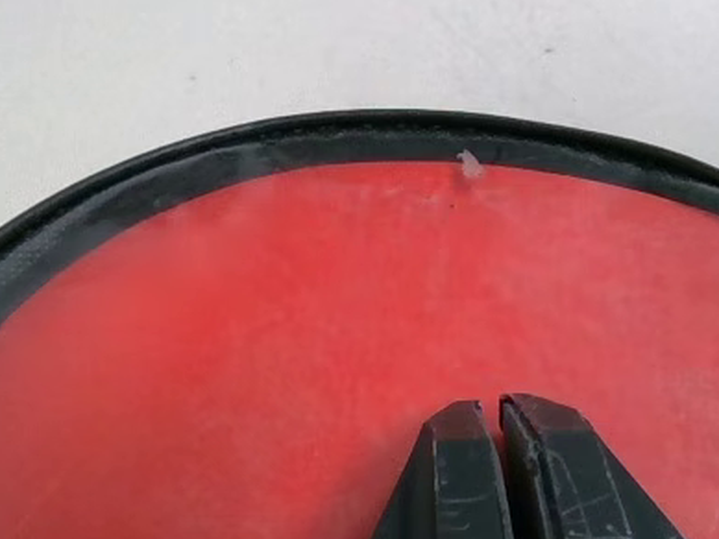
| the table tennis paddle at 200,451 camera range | 10.8 cm. |
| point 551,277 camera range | 13.0 cm. |
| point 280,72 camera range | 23.5 cm. |
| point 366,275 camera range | 12.9 cm. |
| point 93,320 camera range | 12.1 cm. |
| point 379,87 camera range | 22.9 cm. |
